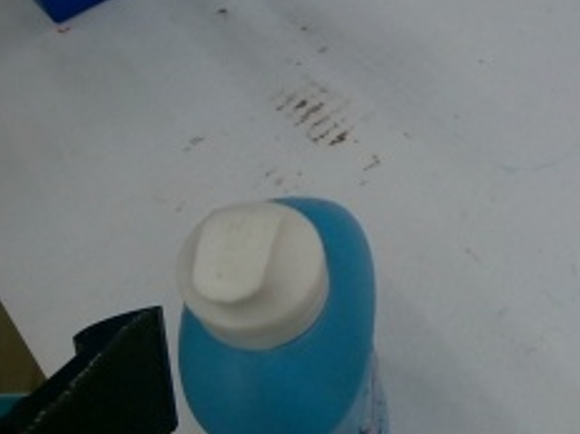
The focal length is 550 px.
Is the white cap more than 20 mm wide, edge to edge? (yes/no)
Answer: yes
